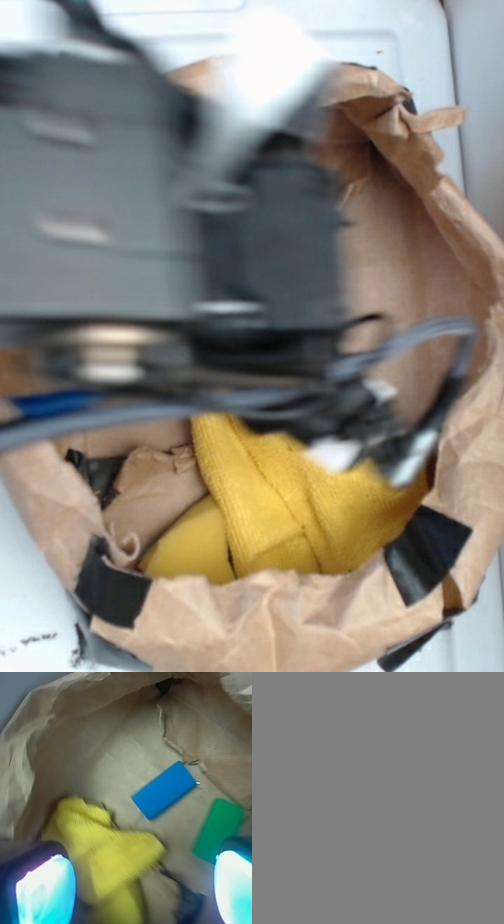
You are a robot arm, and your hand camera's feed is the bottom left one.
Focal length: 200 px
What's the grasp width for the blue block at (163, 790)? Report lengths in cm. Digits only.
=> 3.1
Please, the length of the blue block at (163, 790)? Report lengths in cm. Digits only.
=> 6.0
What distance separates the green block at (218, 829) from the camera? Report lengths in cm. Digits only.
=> 18.4
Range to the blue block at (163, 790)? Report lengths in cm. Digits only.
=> 19.2
